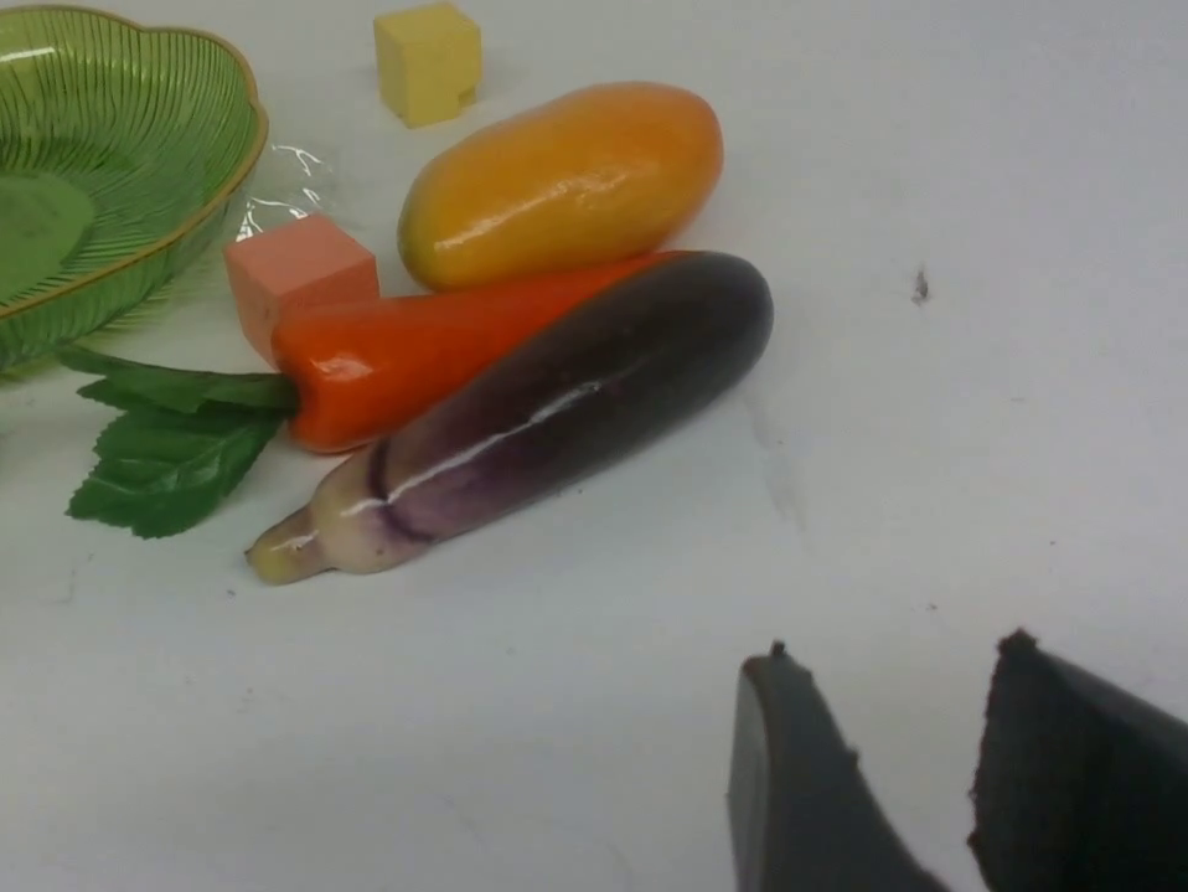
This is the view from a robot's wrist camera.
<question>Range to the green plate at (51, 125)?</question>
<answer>~48.3 centimetres</answer>
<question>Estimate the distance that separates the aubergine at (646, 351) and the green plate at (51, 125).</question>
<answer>~31.1 centimetres</answer>
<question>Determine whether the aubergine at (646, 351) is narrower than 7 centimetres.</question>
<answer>Yes</answer>
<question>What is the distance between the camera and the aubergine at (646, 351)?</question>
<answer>~30.1 centimetres</answer>
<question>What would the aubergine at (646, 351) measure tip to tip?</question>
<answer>~16.4 centimetres</answer>
